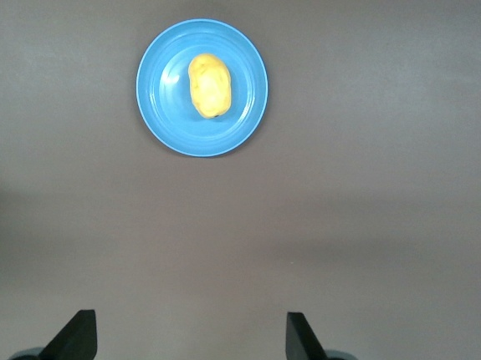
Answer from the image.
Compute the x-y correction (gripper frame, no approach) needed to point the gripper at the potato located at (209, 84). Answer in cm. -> right by 0.5 / up by 19.1
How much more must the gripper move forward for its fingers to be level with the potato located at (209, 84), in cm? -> 32.0
